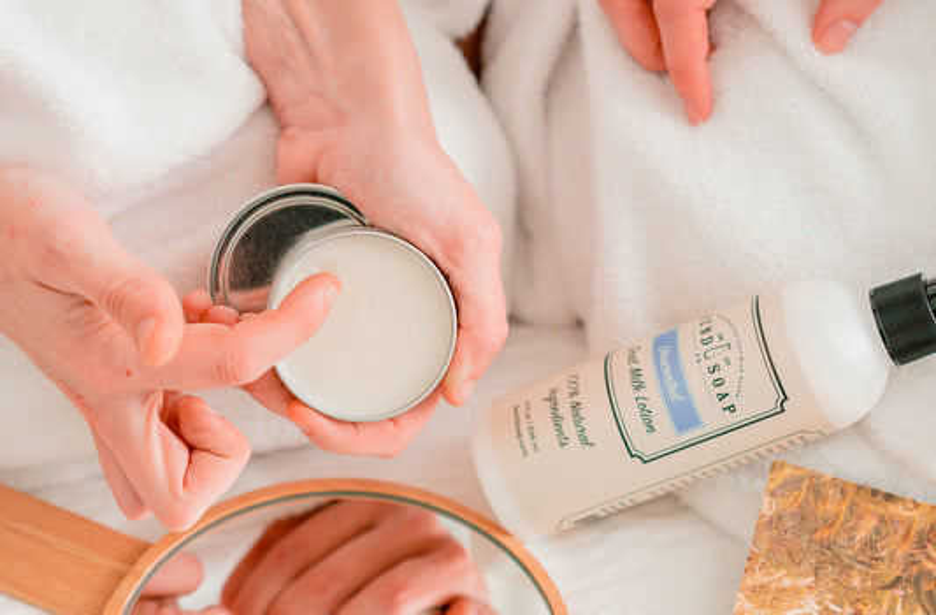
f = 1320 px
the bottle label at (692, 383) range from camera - 17.3 inches
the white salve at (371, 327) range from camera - 17.4 inches
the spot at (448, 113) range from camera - 20.2 inches
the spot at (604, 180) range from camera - 19.4 inches
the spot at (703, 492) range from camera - 19.1 inches
